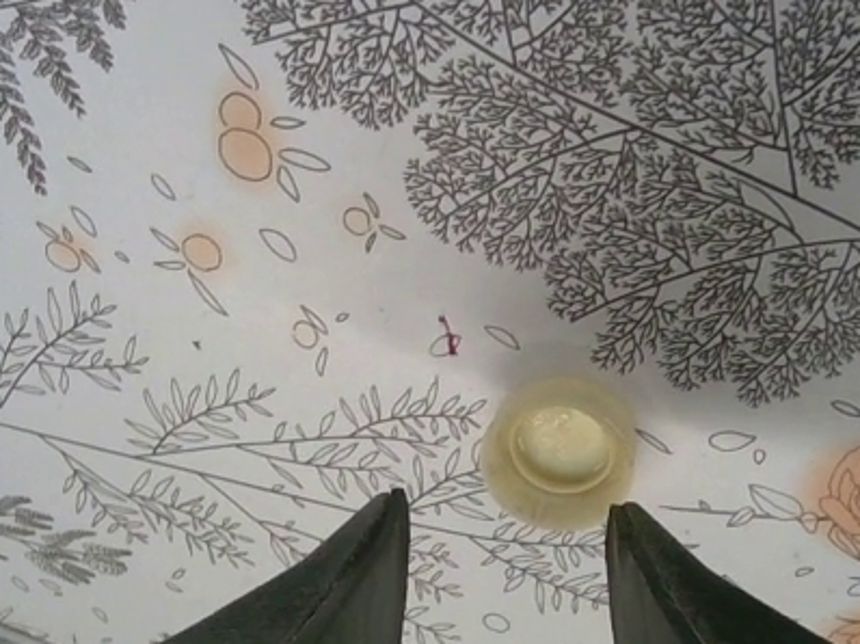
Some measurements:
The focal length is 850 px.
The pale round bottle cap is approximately 0.02 metres in width.
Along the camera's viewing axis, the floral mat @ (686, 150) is 0.14 metres out.
